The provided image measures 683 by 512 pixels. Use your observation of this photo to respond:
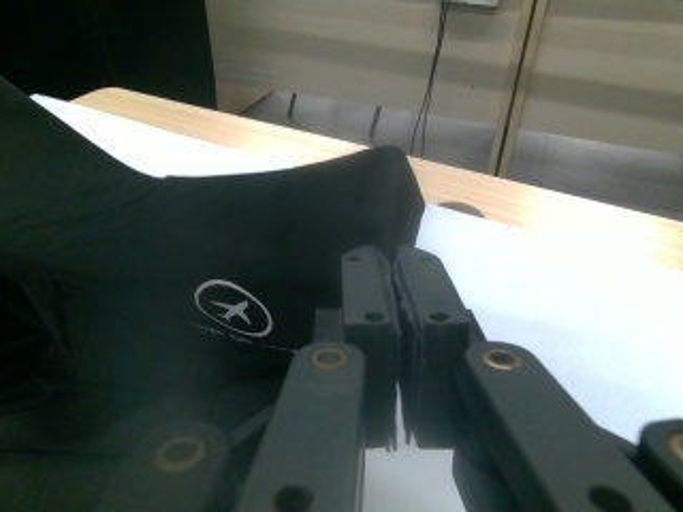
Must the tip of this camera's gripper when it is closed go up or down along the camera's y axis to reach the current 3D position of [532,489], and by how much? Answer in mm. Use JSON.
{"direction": "down", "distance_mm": 18}

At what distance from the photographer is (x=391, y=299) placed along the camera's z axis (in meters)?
0.087

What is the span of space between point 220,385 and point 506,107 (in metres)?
1.367

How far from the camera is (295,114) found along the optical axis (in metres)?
1.988

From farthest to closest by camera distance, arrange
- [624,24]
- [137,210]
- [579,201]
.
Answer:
[624,24], [579,201], [137,210]

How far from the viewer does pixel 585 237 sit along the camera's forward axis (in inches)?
14.92

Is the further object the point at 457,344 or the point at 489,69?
the point at 489,69

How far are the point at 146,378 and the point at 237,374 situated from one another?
1.69 inches

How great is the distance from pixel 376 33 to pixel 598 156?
0.927 metres

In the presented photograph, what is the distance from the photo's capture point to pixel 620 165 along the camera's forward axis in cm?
161.2

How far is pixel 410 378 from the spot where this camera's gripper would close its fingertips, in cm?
3.5

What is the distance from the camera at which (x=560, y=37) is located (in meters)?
1.194

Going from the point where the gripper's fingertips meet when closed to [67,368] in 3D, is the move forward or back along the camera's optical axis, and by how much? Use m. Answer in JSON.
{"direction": "forward", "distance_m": 0.111}

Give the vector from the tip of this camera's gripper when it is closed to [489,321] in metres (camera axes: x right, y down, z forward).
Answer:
(0.083, 0.034, 0.176)

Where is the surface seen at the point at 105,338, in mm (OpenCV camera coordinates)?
(-112, 39, 220)

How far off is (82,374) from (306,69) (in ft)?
4.921

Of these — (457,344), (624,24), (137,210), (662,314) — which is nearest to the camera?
(457,344)

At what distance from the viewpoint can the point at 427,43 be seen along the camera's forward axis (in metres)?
1.336

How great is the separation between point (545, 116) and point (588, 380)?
1.267 m

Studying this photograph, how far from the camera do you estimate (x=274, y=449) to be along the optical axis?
0.172 ft

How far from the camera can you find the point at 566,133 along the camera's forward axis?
1342 mm

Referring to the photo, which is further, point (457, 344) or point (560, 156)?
point (560, 156)

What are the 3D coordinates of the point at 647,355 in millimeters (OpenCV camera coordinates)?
(177, 57, 265)

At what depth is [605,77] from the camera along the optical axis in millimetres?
1209

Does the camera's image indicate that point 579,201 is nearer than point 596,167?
Yes

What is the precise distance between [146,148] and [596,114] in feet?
4.090

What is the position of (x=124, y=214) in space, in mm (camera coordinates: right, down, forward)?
(-89, -17, 190)
